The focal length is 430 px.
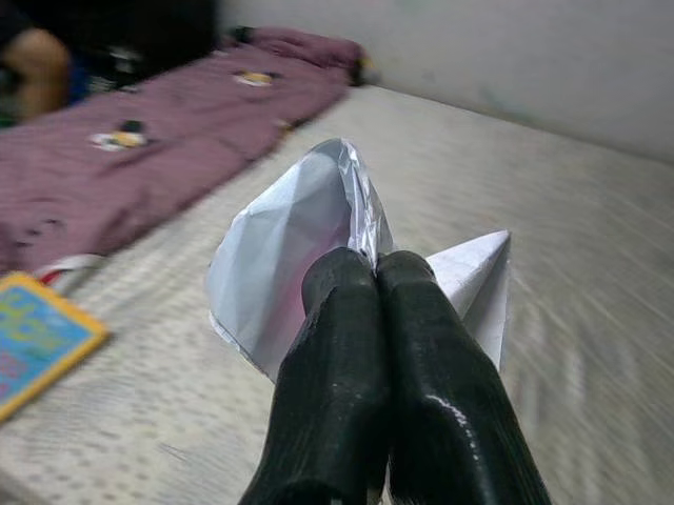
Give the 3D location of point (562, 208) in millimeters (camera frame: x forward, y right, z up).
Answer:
(883, 469, 86)

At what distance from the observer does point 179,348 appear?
0.522 meters

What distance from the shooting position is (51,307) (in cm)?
53.2

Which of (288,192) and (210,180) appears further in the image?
(210,180)

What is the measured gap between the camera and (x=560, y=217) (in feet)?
2.816

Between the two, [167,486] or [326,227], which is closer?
[326,227]

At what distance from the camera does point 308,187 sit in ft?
0.361

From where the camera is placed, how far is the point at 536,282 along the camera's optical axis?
69.3 centimetres

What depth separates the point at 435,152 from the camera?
1.017 meters

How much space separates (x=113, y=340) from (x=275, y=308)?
0.498 meters

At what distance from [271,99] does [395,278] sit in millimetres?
1094

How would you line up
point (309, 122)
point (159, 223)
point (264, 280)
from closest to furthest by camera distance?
point (264, 280) → point (159, 223) → point (309, 122)

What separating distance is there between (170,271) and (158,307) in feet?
0.228

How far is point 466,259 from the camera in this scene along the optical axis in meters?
0.121

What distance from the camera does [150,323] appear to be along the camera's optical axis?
0.548 metres

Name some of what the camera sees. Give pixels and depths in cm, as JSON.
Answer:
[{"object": "crumpled silver wrapper", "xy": [284, 247], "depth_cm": 10.9}]

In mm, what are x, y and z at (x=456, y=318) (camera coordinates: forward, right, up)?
(71, 20, -11)

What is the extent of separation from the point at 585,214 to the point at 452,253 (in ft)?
2.940
